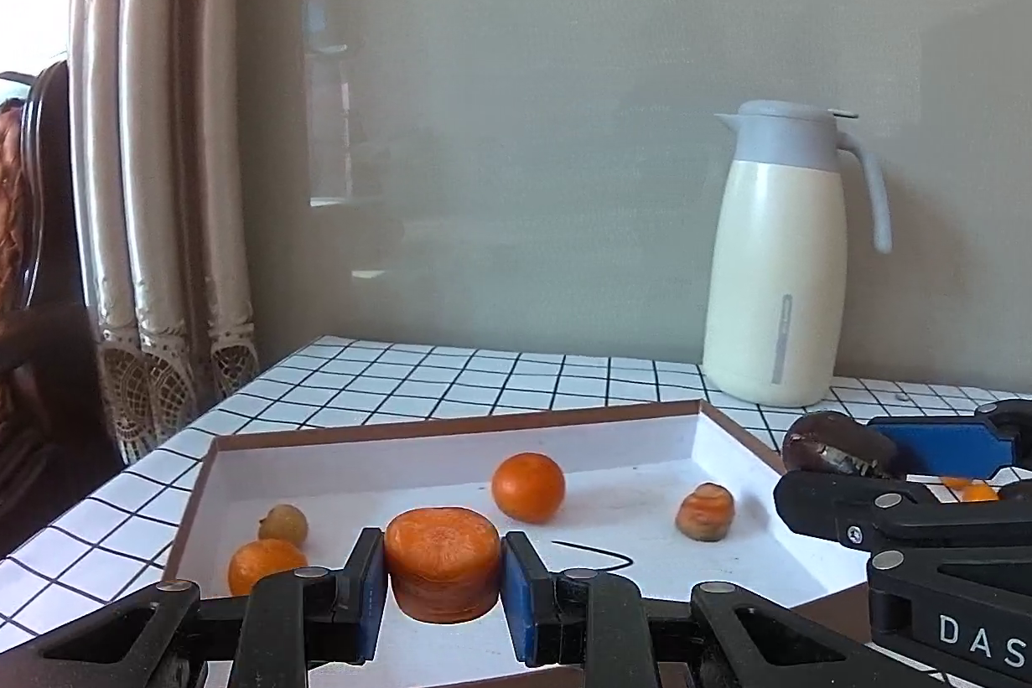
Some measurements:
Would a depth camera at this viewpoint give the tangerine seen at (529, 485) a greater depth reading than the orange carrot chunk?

yes

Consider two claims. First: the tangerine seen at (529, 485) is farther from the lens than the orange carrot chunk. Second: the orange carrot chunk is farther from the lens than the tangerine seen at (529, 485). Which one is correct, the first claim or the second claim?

the first claim

